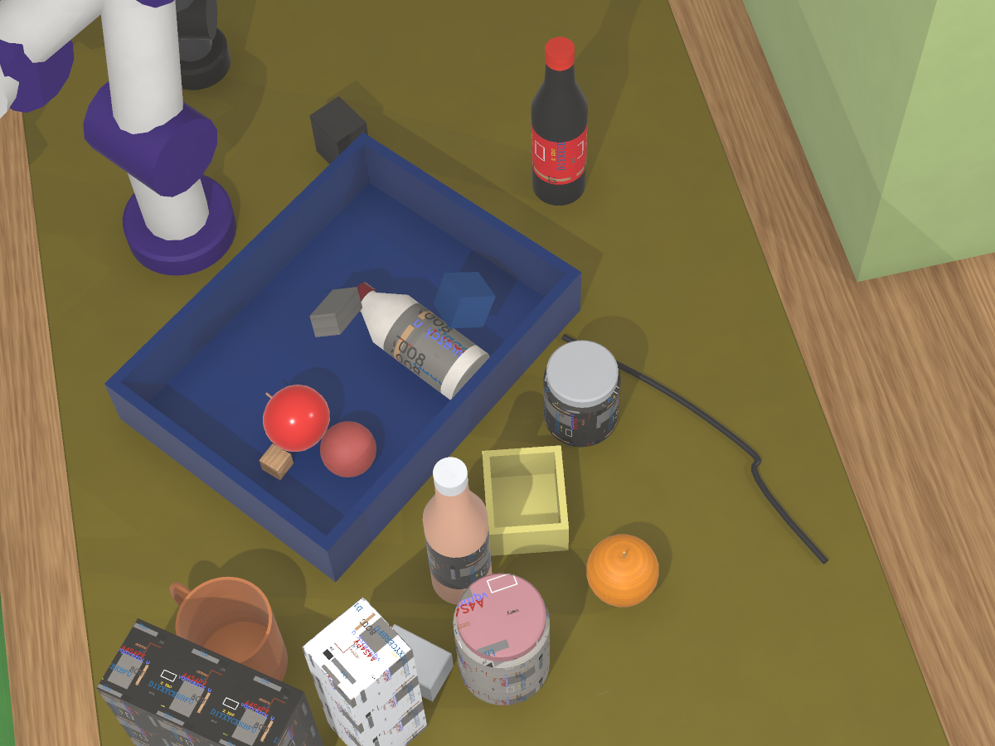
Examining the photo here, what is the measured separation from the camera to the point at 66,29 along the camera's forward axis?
1.64 m

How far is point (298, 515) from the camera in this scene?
5.456ft

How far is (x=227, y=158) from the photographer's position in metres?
1.97

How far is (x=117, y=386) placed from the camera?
1.74 m

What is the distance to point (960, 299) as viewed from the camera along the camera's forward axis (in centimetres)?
270.0

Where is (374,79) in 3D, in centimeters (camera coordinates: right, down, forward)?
(-14.4, -34.5, 202.5)

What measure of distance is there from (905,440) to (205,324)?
1200mm

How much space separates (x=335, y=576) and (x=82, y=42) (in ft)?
2.54

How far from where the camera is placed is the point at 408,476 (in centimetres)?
171.0

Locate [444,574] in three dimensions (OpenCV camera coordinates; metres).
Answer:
(-0.051, 0.190, 1.634)

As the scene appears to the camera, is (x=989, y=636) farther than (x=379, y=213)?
Yes

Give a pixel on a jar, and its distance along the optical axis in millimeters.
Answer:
(581, 394), 1696 millimeters

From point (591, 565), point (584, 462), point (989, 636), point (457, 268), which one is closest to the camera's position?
point (591, 565)

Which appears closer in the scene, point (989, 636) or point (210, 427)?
point (210, 427)

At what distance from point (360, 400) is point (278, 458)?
113mm

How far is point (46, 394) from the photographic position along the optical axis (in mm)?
2658

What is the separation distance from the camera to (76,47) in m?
2.06

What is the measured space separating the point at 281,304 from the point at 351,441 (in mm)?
224
